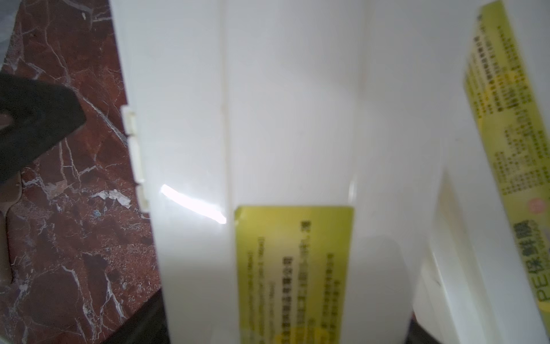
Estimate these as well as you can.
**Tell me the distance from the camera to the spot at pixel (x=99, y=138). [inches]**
The depth is 9.5 inches.

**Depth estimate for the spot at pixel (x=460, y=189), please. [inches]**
Maybe 4.3 inches.

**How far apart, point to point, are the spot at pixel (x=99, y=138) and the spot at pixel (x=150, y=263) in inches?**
My estimate is 6.2 inches.

